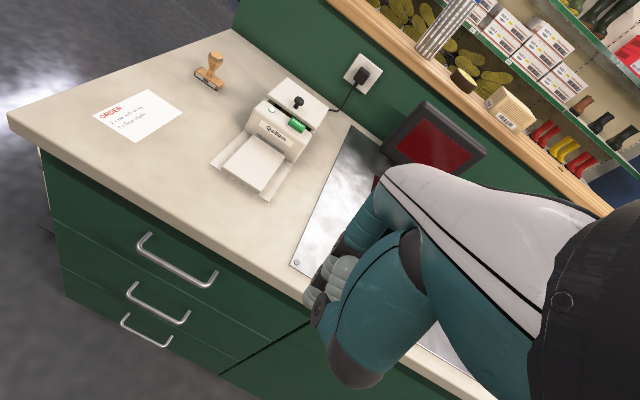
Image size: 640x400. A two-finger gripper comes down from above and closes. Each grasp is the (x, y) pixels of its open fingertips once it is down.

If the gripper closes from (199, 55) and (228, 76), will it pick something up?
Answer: Yes

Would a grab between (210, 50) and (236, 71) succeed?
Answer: No

